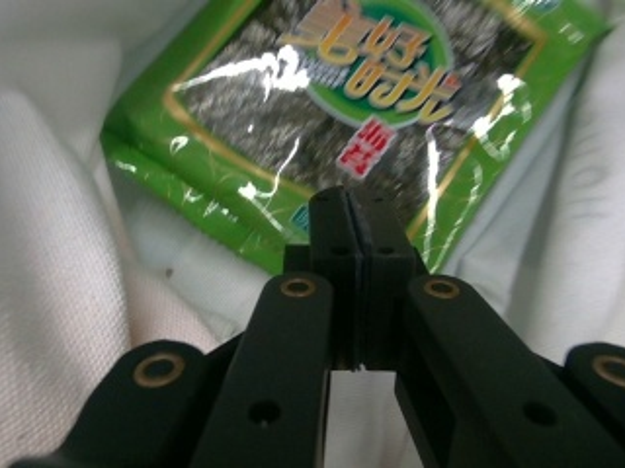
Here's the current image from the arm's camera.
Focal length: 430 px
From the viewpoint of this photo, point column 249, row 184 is 12.2 cm away.
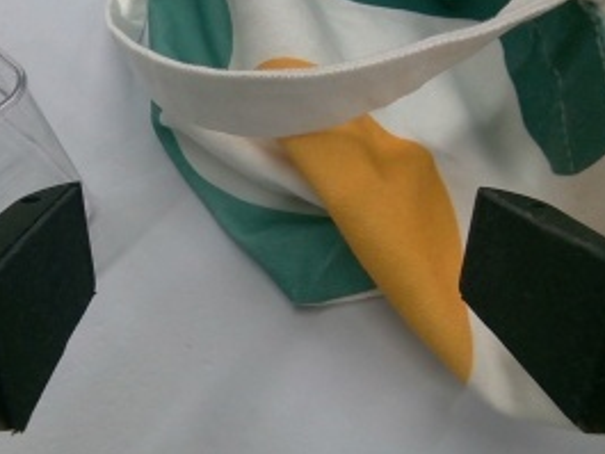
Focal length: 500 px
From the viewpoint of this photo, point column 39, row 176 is 20.8 cm away.
